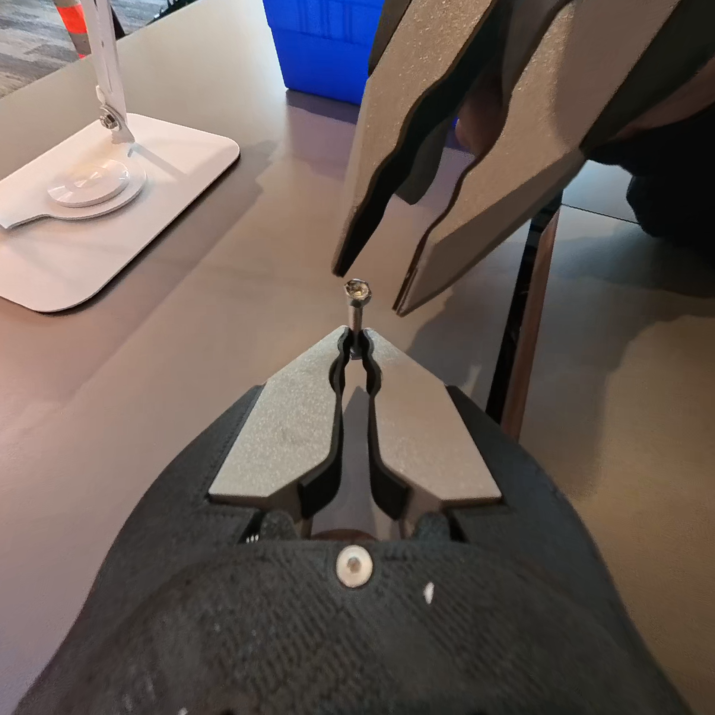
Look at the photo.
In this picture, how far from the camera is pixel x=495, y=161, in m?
roughly 0.085 meters
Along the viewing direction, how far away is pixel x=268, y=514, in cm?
roughly 6.0 centimeters
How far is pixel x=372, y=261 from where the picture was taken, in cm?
roughly 22.8 centimeters
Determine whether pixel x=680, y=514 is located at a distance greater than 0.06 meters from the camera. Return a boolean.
true
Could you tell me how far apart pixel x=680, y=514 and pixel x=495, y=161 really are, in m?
roughly 0.192 meters
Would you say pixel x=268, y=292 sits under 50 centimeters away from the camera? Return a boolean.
true
